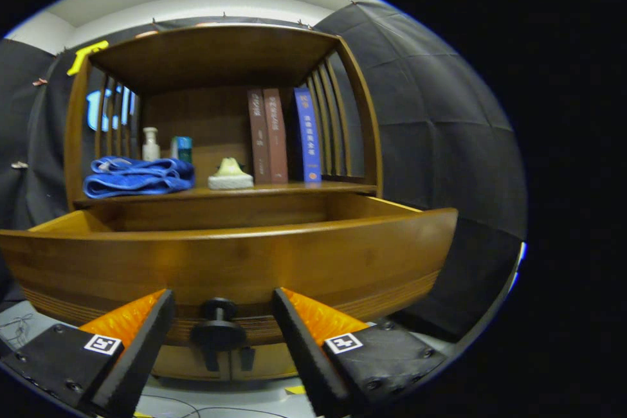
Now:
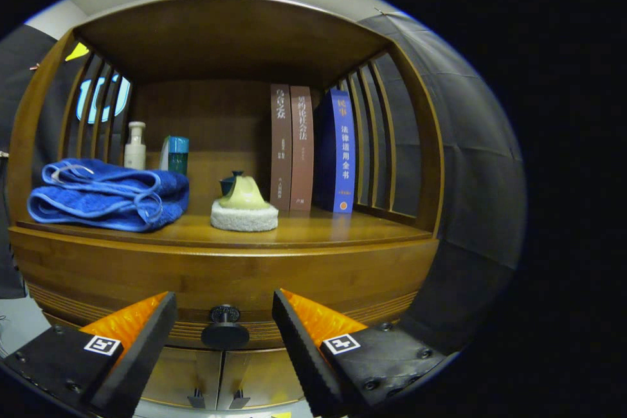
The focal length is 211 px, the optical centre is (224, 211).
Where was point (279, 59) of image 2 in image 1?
[253, 67]
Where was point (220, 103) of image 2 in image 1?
[212, 107]
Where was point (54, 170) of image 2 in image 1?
[100, 163]
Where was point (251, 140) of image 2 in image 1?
[238, 134]
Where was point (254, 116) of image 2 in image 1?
[239, 115]
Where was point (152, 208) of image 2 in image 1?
[173, 180]
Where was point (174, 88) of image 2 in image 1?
[174, 97]
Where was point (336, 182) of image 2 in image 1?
[303, 158]
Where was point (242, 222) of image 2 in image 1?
[227, 184]
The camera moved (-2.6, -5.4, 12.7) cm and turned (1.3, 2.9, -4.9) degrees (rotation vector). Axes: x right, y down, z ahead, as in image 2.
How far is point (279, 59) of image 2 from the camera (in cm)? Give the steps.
Match in image 1: (253, 67)
Lens distortion: too large to triangulate
Depth ≈ 32.4 cm
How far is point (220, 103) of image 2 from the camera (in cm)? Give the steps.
Match in image 1: (212, 107)
Lens distortion: too large to triangulate
Depth ≈ 46.4 cm
